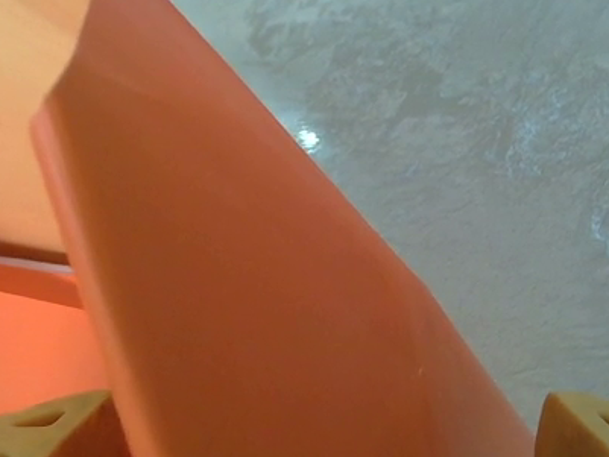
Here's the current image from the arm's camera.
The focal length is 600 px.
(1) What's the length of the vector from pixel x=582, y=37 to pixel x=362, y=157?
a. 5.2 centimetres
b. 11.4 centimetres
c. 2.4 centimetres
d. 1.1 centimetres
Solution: b.
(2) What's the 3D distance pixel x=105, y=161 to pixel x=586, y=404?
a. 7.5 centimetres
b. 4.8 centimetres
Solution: a.
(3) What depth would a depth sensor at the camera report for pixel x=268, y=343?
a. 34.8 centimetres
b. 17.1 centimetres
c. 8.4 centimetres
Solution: c.
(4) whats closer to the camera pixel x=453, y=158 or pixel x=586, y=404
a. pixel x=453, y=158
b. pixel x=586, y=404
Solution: b.
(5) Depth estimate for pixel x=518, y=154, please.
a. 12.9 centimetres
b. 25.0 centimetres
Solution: b.
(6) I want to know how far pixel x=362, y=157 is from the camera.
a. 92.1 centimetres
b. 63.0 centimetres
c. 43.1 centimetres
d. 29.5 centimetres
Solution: d.
